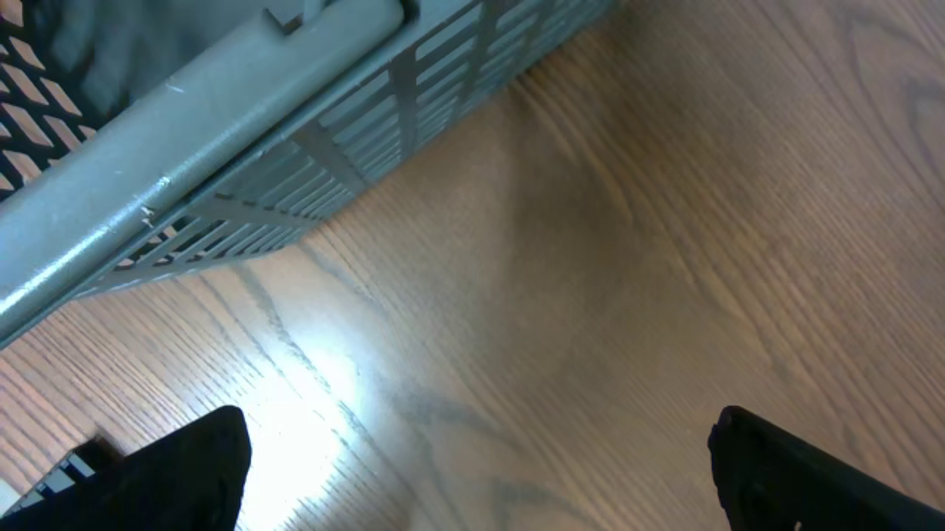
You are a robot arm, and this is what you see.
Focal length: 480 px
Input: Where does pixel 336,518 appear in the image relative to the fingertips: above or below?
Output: below
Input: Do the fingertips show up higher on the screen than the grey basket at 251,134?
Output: no
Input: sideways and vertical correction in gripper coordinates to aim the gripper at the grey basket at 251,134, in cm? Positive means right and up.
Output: (-5.1, 5.1)
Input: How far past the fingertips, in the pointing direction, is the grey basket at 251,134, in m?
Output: 0.042
